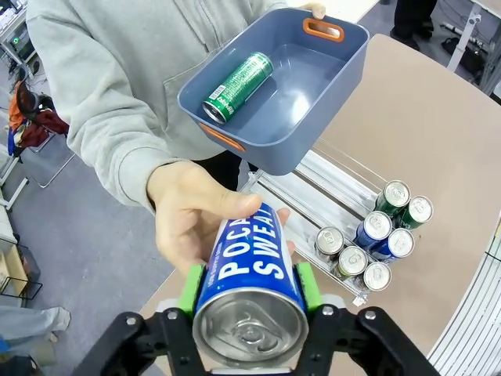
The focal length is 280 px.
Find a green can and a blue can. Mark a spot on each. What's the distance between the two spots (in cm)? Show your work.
Green can: pixel (221, 105), depth ≈ 41.6 cm
Blue can: pixel (374, 229), depth ≈ 45.7 cm
Offset across the image ≈ 32.6 cm
Depth offset = 45.7 - 41.6 = 4.1 cm
Total distance = √(offset across the image² + depth offset²) = √(32.6² + 4.1²) = 32.9 cm
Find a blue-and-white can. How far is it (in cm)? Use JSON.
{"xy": [397, 247], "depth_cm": 43.8}
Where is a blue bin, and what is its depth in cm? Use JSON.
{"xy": [274, 129], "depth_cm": 44.0}
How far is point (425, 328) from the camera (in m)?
0.489
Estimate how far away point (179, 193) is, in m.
0.233
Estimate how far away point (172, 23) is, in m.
0.421
